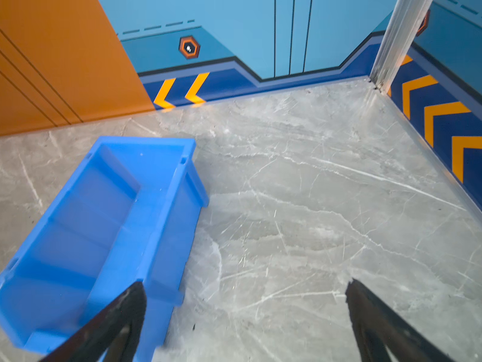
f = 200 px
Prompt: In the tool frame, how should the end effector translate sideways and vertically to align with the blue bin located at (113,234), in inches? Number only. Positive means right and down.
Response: [-8.3, 5.4]

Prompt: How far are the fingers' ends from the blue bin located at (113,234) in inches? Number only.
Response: 12.4

